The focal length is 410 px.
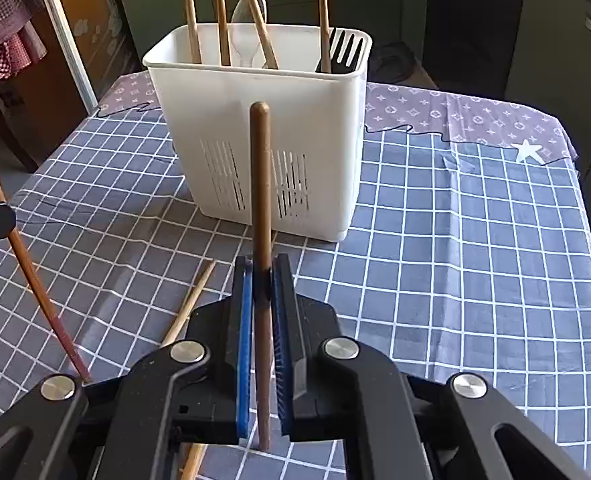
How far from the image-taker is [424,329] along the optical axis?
28.4 cm

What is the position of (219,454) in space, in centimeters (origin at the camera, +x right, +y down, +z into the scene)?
(-4.5, 14.2, 23.9)

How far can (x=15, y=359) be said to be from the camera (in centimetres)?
27.6

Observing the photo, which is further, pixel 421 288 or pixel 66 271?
pixel 66 271

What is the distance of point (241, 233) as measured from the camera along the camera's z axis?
0.35 m

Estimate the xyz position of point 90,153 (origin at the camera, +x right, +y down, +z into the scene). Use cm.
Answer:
(-23.9, -9.6, 43.2)

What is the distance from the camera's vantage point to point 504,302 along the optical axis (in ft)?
0.95

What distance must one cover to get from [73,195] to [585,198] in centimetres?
97.6

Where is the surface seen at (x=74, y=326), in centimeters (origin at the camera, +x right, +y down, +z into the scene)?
(-17.6, 7.7, 29.8)

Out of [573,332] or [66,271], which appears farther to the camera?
[66,271]

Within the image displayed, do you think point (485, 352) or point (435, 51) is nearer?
point (485, 352)

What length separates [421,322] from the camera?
0.29 metres

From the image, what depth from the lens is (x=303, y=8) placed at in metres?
1.62

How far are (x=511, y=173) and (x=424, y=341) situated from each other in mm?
204

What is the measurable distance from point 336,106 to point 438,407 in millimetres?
184

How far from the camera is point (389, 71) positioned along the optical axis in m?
1.74

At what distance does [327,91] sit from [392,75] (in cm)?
169.1

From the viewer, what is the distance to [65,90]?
120.3 centimetres

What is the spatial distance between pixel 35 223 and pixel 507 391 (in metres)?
0.45

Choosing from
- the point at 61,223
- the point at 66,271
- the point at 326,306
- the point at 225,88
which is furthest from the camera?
the point at 61,223

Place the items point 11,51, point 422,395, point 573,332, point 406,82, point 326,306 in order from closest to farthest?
1. point 422,395
2. point 326,306
3. point 573,332
4. point 11,51
5. point 406,82

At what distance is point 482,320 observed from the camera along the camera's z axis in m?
0.28
